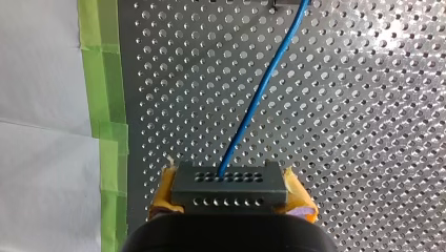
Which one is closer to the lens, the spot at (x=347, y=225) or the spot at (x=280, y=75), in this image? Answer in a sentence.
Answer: Between the spot at (x=347, y=225) and the spot at (x=280, y=75), the lens is nearest to the spot at (x=280, y=75).
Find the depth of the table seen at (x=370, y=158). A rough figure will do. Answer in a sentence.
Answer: As far as I can tell, the table seen at (x=370, y=158) is 42 centimeters from the camera.
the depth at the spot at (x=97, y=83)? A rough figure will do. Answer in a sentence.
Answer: The picture puts the spot at (x=97, y=83) at a depth of 41 centimeters.
